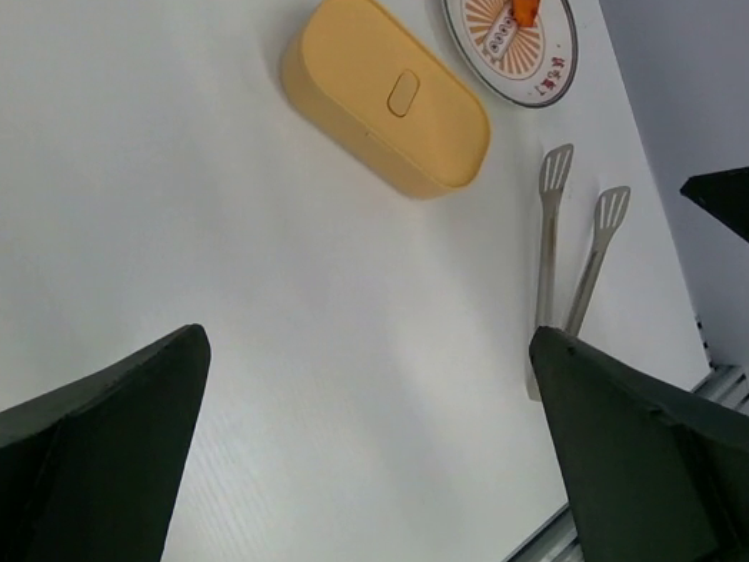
Query: Which is further off, the patterned plate or the lid at 365,60?
Result: The patterned plate
